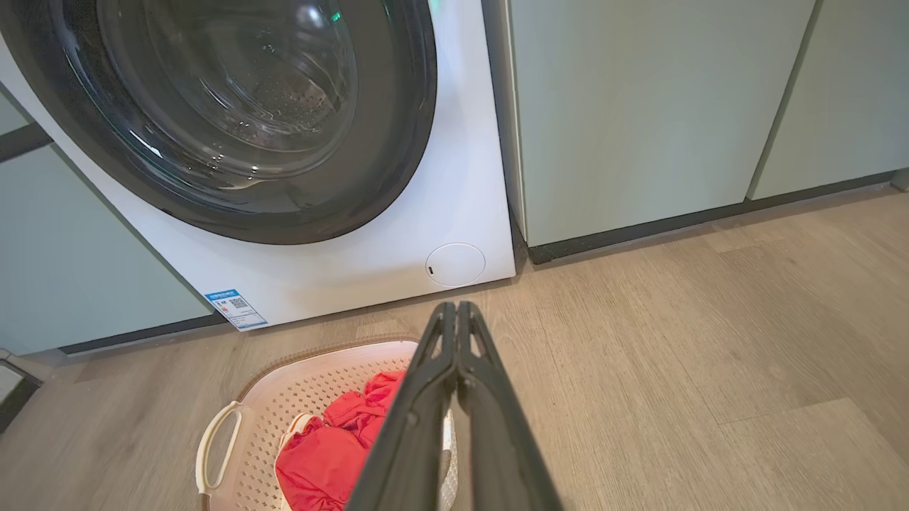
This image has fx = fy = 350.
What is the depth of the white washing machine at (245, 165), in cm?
51.5
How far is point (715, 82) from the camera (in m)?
0.51
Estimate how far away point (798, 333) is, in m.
0.52
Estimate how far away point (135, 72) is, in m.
0.43
